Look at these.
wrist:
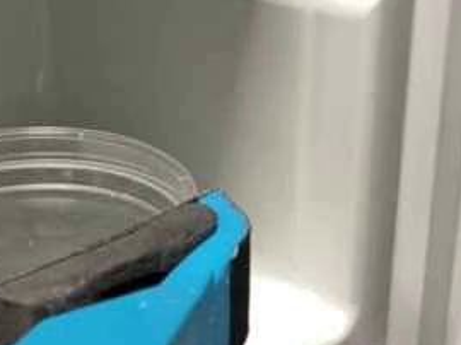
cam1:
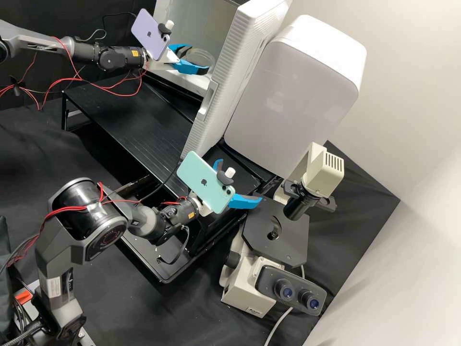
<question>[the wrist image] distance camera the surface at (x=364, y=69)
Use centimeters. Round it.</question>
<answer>27</answer>
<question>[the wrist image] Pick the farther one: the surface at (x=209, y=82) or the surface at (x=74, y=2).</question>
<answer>surface at (x=74, y=2)</answer>
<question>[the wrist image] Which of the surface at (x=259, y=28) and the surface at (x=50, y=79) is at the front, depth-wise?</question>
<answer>surface at (x=259, y=28)</answer>
